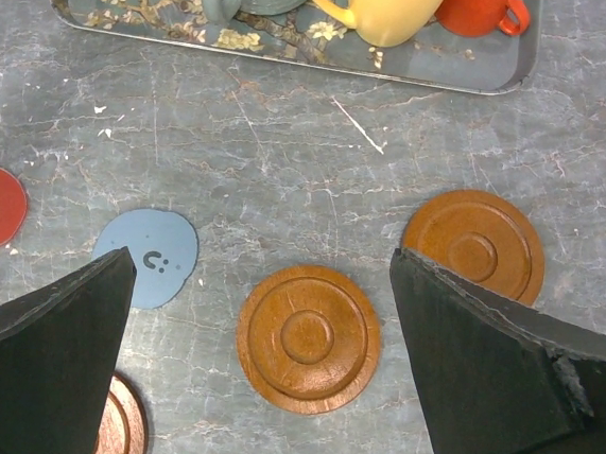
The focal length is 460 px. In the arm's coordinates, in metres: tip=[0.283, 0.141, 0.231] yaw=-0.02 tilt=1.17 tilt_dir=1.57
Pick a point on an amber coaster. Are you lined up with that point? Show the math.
Amber coaster: pixel (308, 337)
Spot straight below the gripper: (275, 304)
Error right in the image ≈ 0.026 m
Error up in the image ≈ -0.025 m
Image right, in the arm's axes = (cos(yaw), sin(yaw)) = (cos(-0.02), sin(-0.02)) = (1.000, -0.020)
Image up, in the arm's axes = (-sin(yaw), cos(yaw)) = (0.020, 1.000)
Move = error right * image right + error up * image up = 0.026 * (1.000, -0.020) + (-0.025) * (0.020, 1.000) = (0.025, -0.026) m
New position = tip + move = (0.283, 0.141) + (0.025, -0.026) = (0.308, 0.115) m
Distance to move = sqrt(0.025^2 + (-0.026)^2) = 0.036 m
Lined up (within 0.02 m)? 0.036 >= 0.02, so no
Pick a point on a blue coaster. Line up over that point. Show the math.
Blue coaster: pixel (149, 258)
Spot straight below the gripper: (275, 304)
Error right in the image ≈ -0.103 m
Error up in the image ≈ 0.037 m
Image right, in the arm's axes = (cos(yaw), sin(yaw)) = (cos(-0.02), sin(-0.02)) = (1.000, -0.020)
Image up, in the arm's axes = (-sin(yaw), cos(yaw)) = (0.020, 1.000)
Move = error right * image right + error up * image up = -0.103 * (1.000, -0.020) + 0.037 * (0.020, 1.000) = (-0.102, 0.039) m
New position = tip + move = (0.283, 0.141) + (-0.102, 0.039) = (0.181, 0.180) m
Distance to move = sqrt((-0.102)^2 + 0.039^2) = 0.109 m
Lined up before the move (within 0.02 m)? 0.109 >= 0.02, so no
